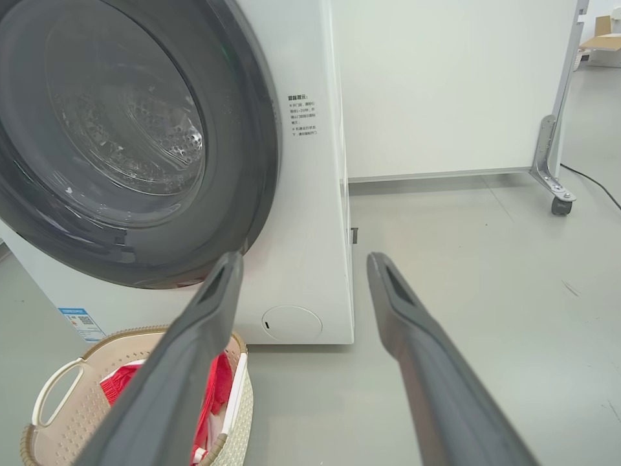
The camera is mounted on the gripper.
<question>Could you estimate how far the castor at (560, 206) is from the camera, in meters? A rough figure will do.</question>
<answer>0.92 m</answer>
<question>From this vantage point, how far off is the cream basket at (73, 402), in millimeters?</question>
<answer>455 mm</answer>
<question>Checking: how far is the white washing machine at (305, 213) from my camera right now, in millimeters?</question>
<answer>451 mm</answer>
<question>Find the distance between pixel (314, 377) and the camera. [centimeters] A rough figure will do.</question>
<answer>59 cm</answer>
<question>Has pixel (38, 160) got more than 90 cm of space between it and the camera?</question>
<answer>No</answer>
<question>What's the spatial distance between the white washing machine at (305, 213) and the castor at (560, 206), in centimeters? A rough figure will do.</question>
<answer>85 cm</answer>
